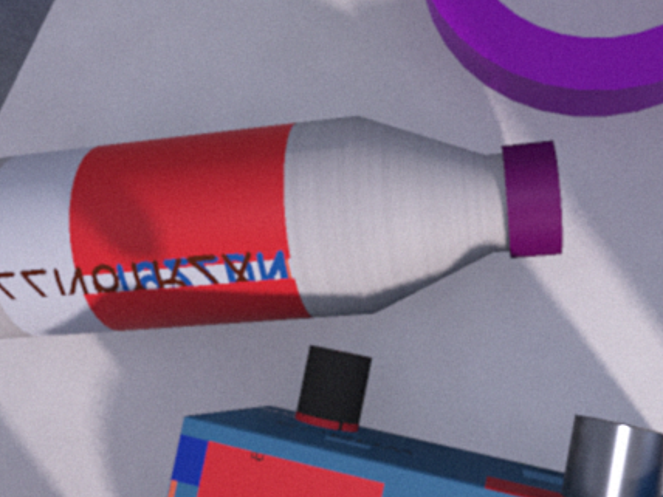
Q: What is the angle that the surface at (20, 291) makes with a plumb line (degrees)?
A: 52°
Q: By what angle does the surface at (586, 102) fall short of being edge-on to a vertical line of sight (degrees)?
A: 0°
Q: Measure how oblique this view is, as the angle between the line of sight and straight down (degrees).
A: 15°
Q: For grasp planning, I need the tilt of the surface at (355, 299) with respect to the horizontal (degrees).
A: 65°
